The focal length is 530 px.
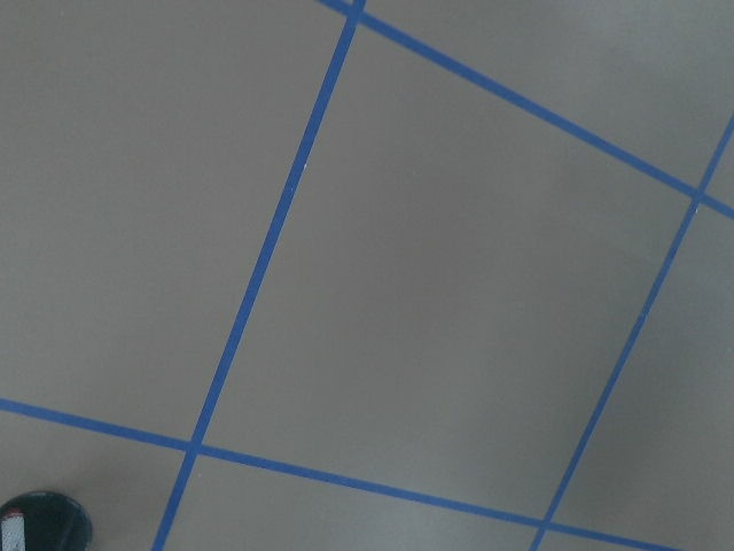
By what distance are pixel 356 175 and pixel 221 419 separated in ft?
0.825

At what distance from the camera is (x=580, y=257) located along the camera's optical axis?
53.7 centimetres

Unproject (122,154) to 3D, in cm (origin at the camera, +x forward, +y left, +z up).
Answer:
(41.5, 19.1, 9.6)

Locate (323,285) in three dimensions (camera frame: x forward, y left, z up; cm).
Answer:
(47.9, 3.9, -0.7)

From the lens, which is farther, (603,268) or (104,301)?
(603,268)

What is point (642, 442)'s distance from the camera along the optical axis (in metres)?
0.615

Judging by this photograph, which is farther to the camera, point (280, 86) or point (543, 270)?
point (543, 270)

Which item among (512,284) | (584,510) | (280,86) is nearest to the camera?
(280,86)

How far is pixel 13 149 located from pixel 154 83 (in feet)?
0.378

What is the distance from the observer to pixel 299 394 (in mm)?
498

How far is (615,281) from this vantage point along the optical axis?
1.819 ft

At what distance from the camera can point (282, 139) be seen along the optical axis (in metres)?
0.442

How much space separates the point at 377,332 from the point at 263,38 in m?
0.270

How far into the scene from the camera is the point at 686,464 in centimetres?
64.1

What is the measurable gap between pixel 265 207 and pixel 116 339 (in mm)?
167

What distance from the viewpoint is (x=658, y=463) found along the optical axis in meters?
0.629

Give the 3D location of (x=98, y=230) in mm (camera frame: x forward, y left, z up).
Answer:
(424, 214, 38)

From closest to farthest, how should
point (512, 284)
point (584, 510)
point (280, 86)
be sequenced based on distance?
point (280, 86), point (512, 284), point (584, 510)

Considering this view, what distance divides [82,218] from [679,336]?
23.98 inches

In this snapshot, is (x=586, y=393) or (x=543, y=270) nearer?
(x=543, y=270)

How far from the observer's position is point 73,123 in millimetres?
402

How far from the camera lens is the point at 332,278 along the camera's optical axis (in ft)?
1.574

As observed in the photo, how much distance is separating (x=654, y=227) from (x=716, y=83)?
0.505 feet
